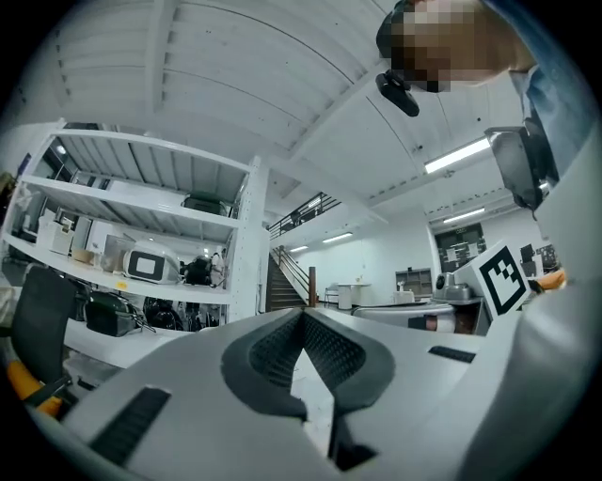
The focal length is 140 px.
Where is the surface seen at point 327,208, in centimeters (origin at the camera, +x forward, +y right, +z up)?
(428.0, 82.4, 100.4)

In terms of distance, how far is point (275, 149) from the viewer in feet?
5.549

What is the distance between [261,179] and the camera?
1455 millimetres

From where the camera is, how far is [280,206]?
17.724 ft

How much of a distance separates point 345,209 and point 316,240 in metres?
2.225

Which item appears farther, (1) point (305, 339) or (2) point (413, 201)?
(2) point (413, 201)

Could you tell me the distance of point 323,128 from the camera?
1.321 m

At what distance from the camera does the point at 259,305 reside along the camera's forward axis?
2.988 metres

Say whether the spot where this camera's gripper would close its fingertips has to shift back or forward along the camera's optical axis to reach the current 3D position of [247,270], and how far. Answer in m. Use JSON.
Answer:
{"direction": "forward", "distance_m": 1.060}

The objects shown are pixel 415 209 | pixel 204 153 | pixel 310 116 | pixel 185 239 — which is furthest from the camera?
pixel 415 209

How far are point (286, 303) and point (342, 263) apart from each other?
2.186 m

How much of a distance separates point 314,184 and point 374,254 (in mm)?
2761

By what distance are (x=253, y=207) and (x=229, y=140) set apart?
3.275 feet

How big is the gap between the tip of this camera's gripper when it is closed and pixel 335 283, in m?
4.722

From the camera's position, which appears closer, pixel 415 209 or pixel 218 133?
pixel 218 133

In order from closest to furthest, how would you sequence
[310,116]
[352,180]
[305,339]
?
1. [305,339]
2. [310,116]
3. [352,180]

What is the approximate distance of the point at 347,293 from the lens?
3862 mm

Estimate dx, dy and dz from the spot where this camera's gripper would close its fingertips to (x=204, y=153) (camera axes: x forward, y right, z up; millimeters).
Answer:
(614, -628, 613)

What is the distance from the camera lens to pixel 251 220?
4.223 ft

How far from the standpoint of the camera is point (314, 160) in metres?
2.000

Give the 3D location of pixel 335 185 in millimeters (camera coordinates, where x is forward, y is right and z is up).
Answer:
(2318, 589, 949)

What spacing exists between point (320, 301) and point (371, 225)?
9.908 feet

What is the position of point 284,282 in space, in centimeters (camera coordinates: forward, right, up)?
(441.6, -53.1, -134.7)

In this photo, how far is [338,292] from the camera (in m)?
4.129

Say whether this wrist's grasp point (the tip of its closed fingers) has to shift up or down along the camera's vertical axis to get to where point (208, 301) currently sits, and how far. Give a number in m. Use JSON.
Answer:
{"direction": "down", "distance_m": 0.245}

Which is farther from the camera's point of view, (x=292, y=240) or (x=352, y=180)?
(x=292, y=240)

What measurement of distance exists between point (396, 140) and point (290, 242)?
4582 millimetres
